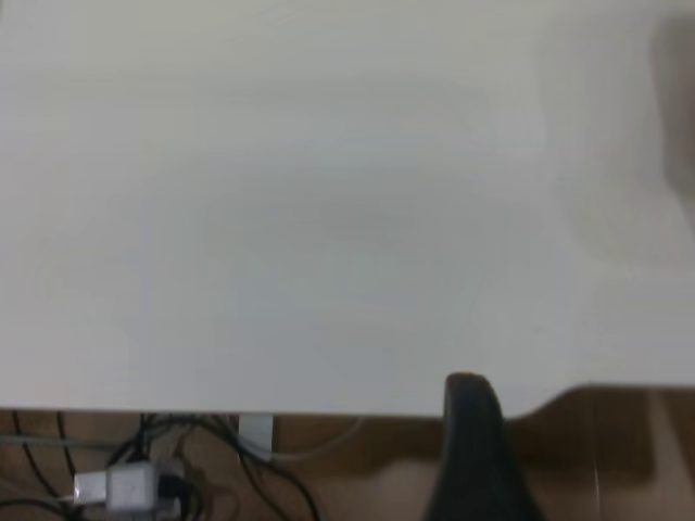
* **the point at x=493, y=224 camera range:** 19.1 inches.
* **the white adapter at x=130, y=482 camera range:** 39.4 inches.
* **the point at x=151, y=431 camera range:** 45.4 inches.
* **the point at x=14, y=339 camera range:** 17.9 inches.
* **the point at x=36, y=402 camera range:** 17.3 inches.
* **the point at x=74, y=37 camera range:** 20.7 inches.
